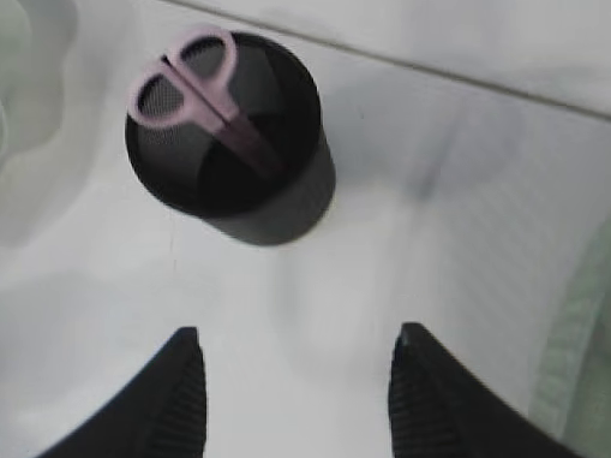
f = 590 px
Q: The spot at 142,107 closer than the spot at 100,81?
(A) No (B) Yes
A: (B) Yes
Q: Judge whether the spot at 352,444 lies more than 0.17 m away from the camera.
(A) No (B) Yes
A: (B) Yes
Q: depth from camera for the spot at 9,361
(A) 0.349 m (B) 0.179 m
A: (A) 0.349 m
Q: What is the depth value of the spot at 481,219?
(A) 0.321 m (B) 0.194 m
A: (A) 0.321 m
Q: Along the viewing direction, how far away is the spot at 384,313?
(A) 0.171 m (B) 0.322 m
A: (B) 0.322 m
